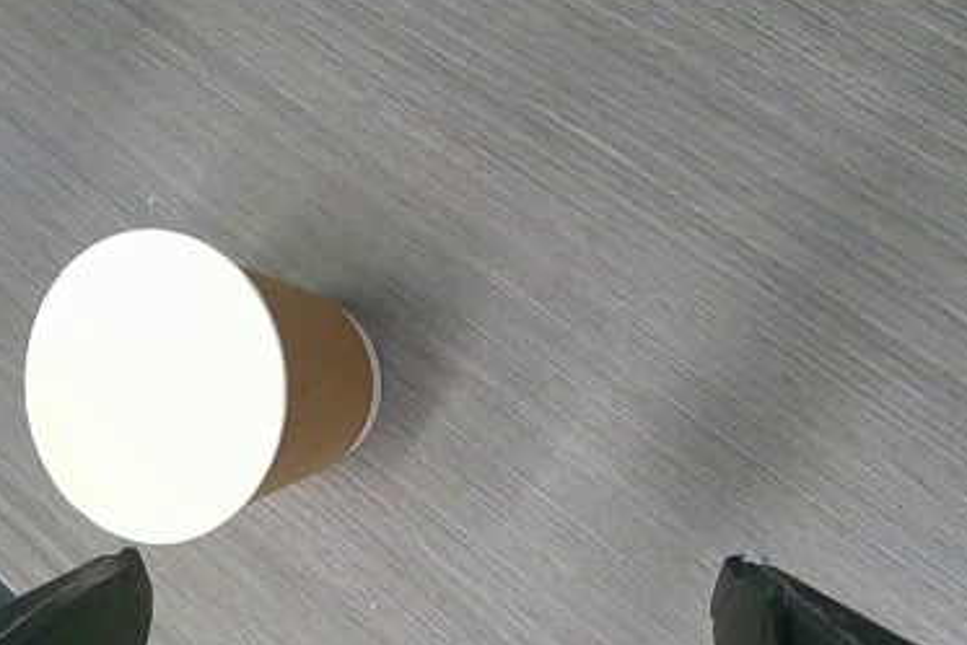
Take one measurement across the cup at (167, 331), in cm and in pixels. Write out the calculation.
Actual size ≈ 8.4 cm
Opposite edges: (116, 237), (259, 498)
Size in pixels = √((259 - 116)² + (498 - 237)²) = 298 px
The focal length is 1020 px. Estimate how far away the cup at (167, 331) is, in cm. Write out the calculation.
Distance from the camera = focal length × actual size / size in pixels = 1020 × 8.4 / 298 = 28.8 cm
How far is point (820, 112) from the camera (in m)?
0.30
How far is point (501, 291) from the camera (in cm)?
34.1
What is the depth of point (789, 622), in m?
0.12
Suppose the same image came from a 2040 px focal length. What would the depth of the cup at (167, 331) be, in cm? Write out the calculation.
Distance from the camera = focal length × actual size / size in pixels = 2040 × 8.4 / 298 = 57.5 cm
